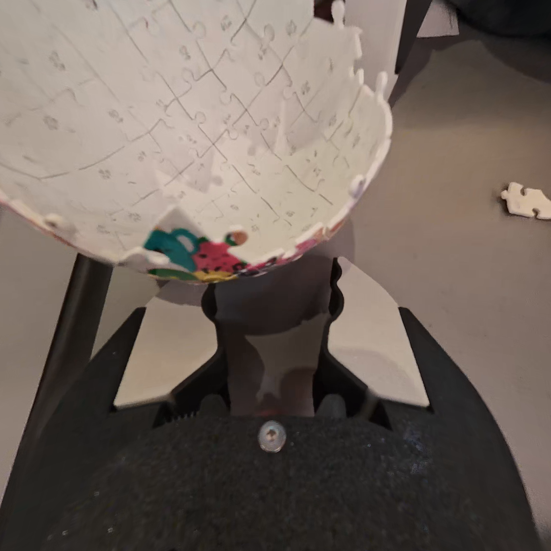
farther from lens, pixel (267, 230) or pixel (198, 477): pixel (267, 230)
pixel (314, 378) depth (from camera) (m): 0.135
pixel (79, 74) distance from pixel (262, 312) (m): 0.134
